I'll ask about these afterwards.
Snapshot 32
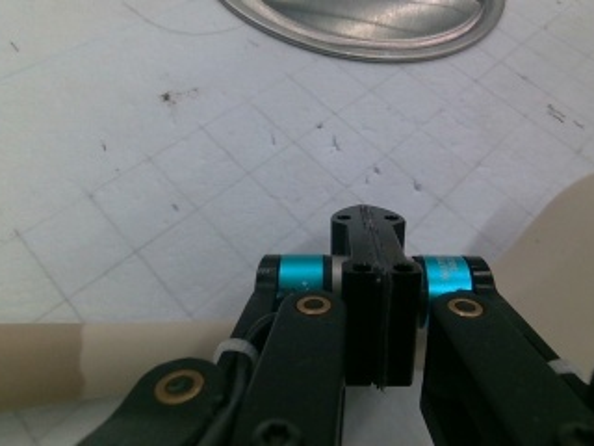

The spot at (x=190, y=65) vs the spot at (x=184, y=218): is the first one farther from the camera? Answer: Yep
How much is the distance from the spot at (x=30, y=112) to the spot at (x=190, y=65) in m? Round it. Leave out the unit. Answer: 0.05
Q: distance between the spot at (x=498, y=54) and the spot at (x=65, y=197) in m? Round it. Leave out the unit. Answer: 0.17
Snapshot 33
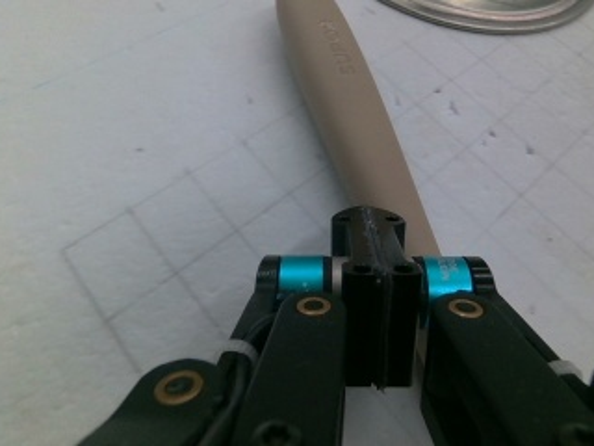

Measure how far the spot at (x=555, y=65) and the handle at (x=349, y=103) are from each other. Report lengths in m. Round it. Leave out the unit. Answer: 0.11
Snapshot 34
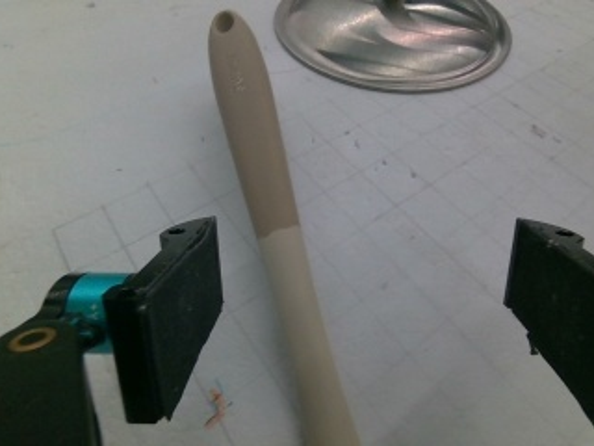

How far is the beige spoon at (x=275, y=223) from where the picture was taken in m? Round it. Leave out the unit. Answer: 0.15
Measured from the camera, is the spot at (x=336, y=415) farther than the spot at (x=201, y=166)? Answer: Nope
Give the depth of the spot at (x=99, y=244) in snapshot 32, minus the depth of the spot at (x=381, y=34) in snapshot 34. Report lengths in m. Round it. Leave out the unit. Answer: -0.13
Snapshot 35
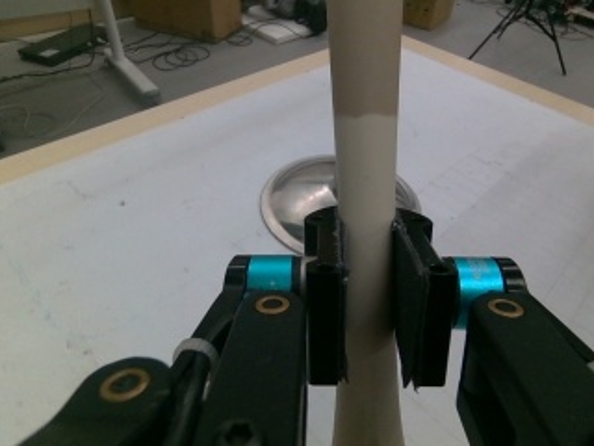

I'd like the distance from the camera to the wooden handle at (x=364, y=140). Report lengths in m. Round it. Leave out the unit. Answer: 0.08
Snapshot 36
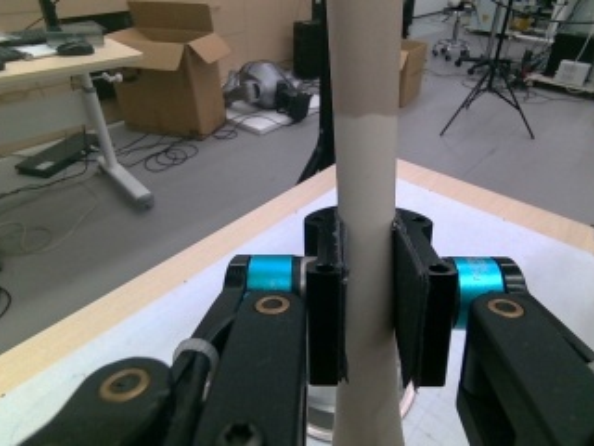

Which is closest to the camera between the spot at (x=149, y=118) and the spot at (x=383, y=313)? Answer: spot at (x=383, y=313)
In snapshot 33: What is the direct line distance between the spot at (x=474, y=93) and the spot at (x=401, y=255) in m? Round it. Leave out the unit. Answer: 0.10
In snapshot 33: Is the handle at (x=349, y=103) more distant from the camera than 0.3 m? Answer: Nope
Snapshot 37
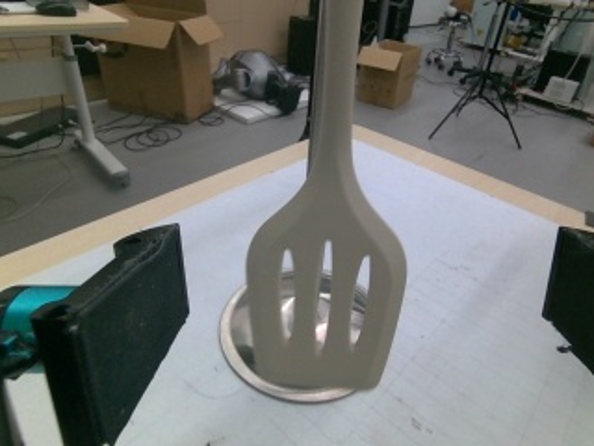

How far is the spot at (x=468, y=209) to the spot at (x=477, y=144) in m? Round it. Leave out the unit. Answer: 2.12
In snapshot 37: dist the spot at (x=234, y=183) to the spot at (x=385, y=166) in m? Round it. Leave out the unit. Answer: 0.23
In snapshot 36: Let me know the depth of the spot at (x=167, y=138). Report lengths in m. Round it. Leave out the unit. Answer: 2.39
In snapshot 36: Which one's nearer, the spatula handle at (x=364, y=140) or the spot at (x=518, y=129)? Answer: spatula handle at (x=364, y=140)
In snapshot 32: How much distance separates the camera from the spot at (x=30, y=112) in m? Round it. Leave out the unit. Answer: 0.13
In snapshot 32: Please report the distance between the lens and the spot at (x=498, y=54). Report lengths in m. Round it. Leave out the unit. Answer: 0.17
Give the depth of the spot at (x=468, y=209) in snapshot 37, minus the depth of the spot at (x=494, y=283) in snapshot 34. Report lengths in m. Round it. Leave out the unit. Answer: 0.39
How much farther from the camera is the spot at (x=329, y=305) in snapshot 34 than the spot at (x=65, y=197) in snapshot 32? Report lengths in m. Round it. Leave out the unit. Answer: 0.02
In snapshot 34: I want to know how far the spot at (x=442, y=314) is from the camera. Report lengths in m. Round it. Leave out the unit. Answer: 0.14
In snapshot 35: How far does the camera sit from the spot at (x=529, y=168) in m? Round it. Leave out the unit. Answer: 0.43
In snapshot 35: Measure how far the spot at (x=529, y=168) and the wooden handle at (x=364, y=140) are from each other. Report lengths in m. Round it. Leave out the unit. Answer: 0.43
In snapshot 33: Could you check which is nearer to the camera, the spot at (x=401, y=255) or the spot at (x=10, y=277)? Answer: spot at (x=401, y=255)
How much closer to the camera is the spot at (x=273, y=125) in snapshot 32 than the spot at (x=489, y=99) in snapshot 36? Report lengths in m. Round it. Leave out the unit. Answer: 2.79
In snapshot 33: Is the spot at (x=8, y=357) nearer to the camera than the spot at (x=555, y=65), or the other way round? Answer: spot at (x=8, y=357)
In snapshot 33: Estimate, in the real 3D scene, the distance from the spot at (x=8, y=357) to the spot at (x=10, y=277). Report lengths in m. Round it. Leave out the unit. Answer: 0.02
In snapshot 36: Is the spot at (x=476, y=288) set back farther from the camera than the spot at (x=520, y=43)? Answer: Nope
